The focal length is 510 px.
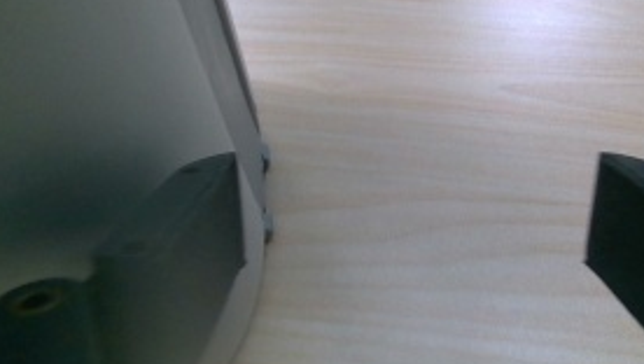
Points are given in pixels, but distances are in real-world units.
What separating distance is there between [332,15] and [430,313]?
0.152m

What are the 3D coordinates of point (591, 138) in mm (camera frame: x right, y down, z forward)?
(109, -17, 195)

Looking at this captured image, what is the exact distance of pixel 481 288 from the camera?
170 mm

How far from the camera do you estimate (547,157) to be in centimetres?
19.3

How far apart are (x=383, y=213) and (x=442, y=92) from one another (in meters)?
0.064

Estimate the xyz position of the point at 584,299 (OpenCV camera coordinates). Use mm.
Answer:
(88, 39, 164)

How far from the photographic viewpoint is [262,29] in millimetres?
247

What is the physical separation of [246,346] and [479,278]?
81mm

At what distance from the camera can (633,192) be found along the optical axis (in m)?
0.079

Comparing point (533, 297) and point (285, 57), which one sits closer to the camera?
point (533, 297)

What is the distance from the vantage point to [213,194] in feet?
0.286

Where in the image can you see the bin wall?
(26,47)

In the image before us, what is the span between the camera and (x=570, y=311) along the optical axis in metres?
0.163

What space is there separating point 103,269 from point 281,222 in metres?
0.123

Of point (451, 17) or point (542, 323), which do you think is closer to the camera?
point (542, 323)

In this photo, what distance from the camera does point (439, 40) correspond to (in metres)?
0.231

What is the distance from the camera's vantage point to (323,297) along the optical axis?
0.575 ft
